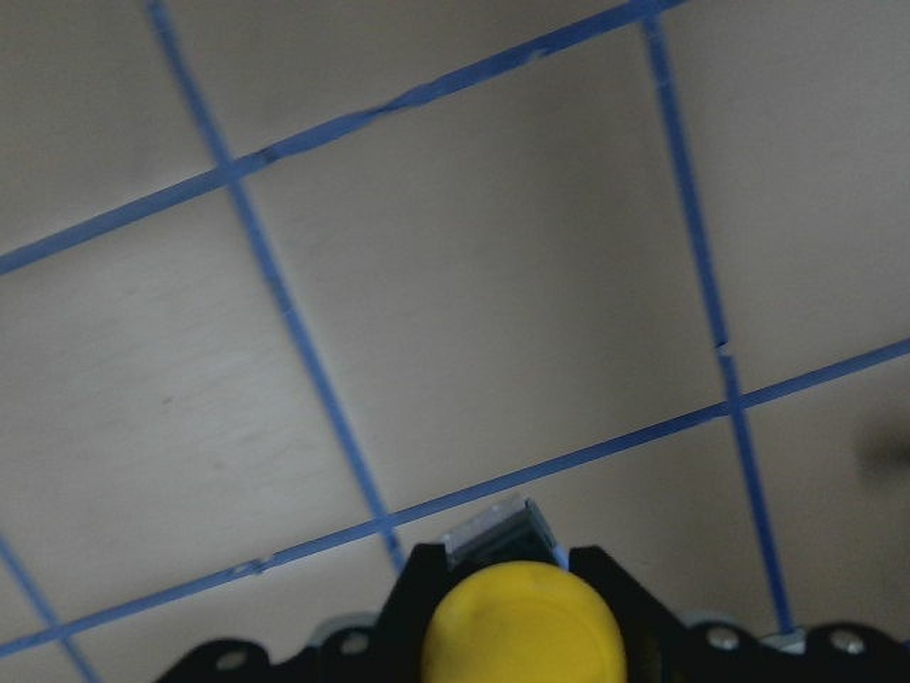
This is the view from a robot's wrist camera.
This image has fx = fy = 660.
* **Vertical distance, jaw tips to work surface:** 24.4 centimetres.
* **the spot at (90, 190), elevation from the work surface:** 0.0 centimetres.
